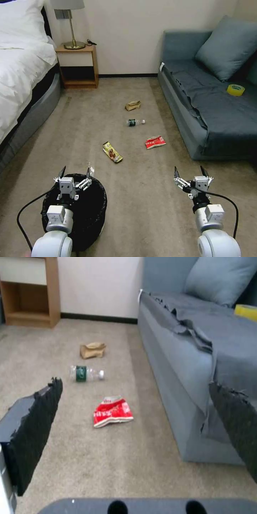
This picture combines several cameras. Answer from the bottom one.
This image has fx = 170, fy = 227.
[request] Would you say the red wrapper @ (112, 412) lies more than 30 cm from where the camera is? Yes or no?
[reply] Yes
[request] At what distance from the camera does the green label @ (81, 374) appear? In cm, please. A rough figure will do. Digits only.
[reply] 89
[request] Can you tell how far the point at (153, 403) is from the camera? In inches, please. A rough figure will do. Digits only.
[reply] 34
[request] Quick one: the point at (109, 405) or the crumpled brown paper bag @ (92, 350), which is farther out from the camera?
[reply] crumpled brown paper bag @ (92, 350)
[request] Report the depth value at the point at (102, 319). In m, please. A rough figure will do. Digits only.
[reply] 1.86
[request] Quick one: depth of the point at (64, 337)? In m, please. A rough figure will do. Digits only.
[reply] 1.39
